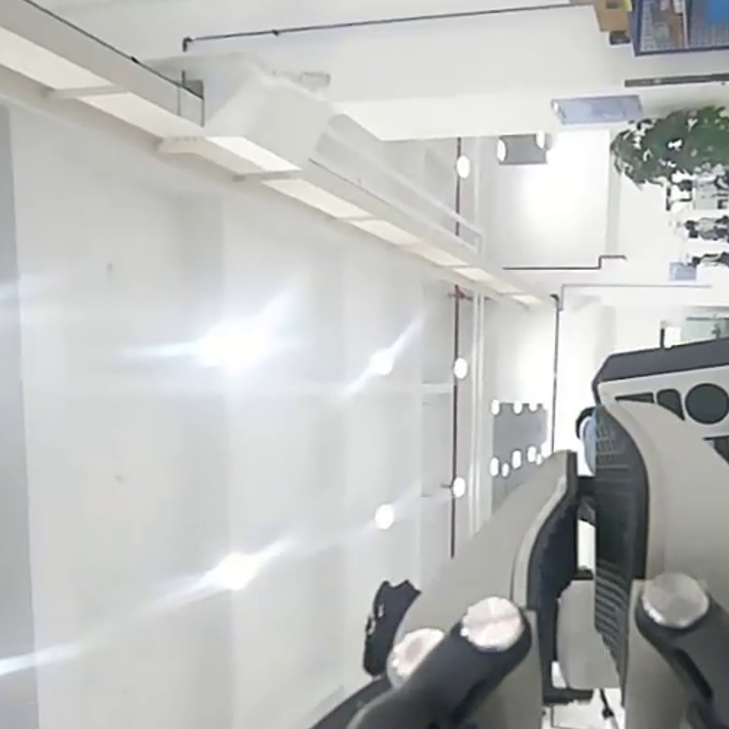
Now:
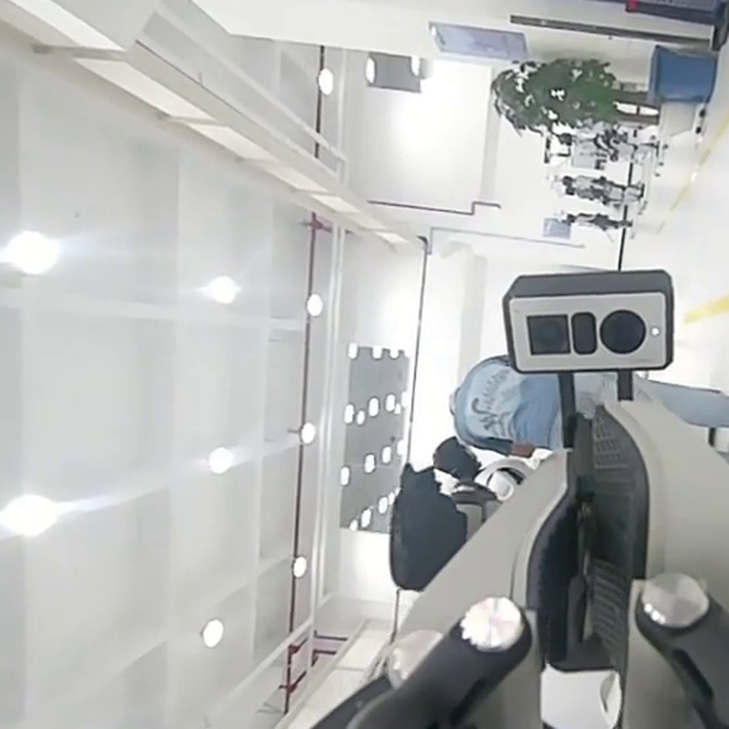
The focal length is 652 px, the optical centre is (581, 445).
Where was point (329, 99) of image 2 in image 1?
[466, 182]
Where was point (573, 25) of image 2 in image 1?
[686, 78]
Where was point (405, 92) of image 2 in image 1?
[532, 164]
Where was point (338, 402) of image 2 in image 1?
[484, 456]
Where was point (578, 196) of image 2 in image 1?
[702, 238]
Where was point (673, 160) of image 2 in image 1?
out of view
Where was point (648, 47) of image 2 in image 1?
out of view
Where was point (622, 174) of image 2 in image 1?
out of view
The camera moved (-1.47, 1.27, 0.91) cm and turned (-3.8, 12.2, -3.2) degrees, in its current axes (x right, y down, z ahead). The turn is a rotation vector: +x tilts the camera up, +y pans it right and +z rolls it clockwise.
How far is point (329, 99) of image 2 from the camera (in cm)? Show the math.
Match in image 1: (466, 182)
Lens distortion: small
With the camera's turn undone = (466, 182) rotated by (3.8, -12.2, 3.2) degrees = (327, 101)
Disparity in x = 327 − 329 = -2 px, too small to triangulate
Estimated depth ≈ 715.5 cm
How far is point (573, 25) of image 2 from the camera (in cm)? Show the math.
Match in image 1: (686, 78)
Lens distortion: small
With the camera's turn undone = (686, 78) rotated by (3.8, -12.2, 3.2) degrees = (570, 28)
Disparity in x = 570 − 573 = -3 px, too small to triangulate
Estimated depth ≈ 468.4 cm
